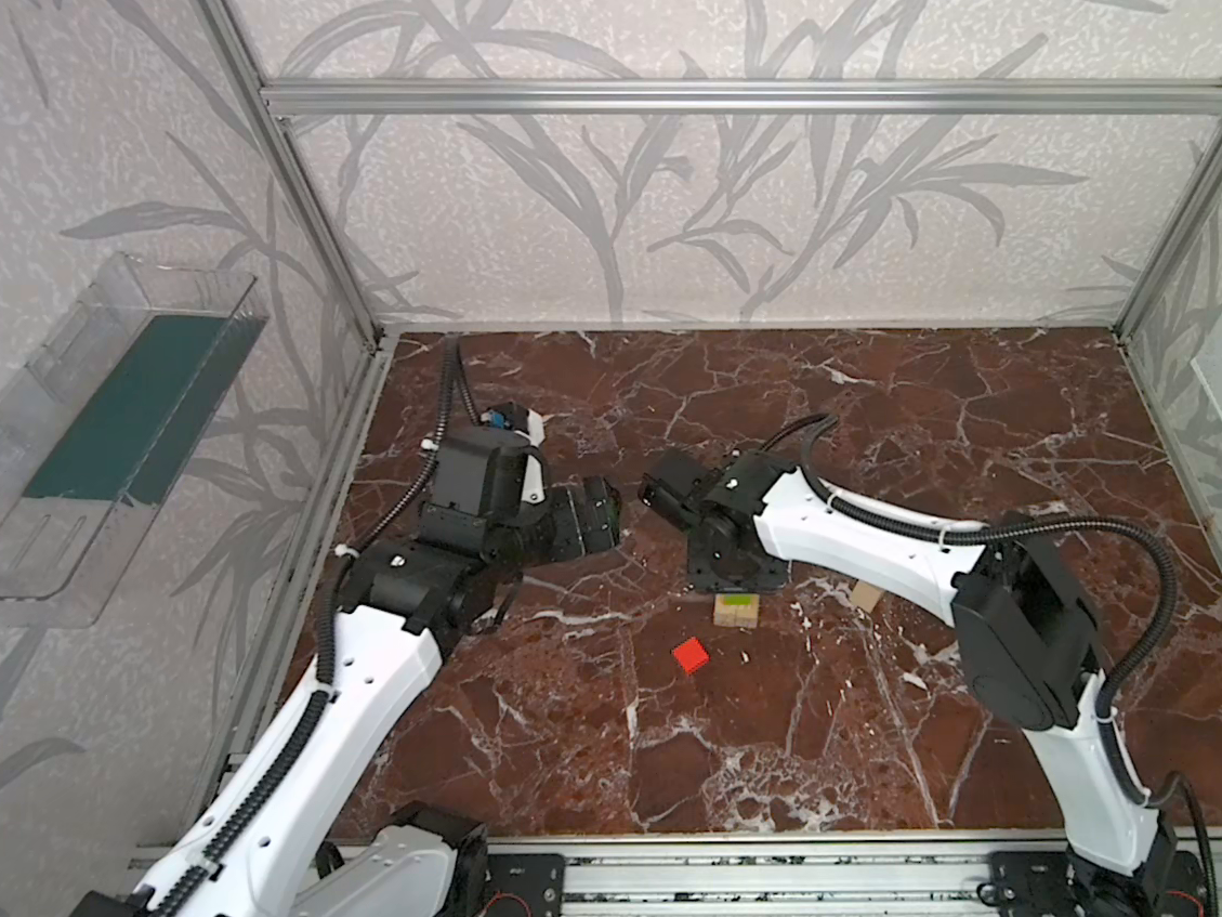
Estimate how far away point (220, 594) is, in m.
0.916
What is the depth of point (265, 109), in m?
0.956
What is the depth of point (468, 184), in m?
1.085
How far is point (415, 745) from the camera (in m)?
0.852
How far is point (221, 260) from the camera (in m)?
0.925
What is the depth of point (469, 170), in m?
1.069
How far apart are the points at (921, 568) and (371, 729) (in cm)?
36.8
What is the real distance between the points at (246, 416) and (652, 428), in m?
0.507
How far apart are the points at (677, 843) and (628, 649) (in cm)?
20.6
